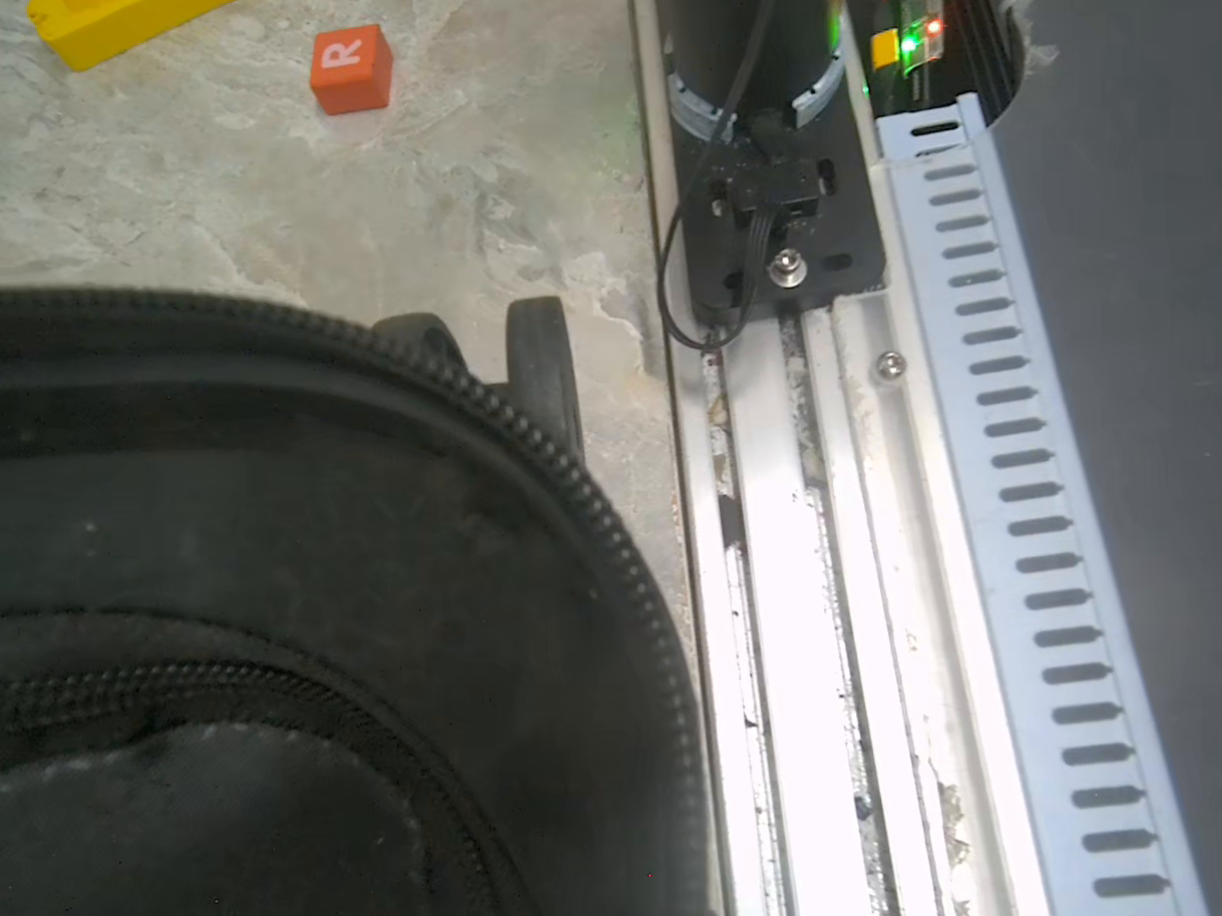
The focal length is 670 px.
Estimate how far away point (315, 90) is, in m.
0.30
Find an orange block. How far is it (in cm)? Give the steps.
Location: (351, 75)
Edge pixels: (311, 75), (392, 64)
Size in the image = √((392 - 311)² + (75 - 64)²) = 82 px
Actual size ≈ 3.4 cm
Distance from the camera = focal length × actual size / size in the image = 670 × 3.4 / 82 = 27.8 cm
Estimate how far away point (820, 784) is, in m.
0.20
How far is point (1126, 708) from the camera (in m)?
0.19
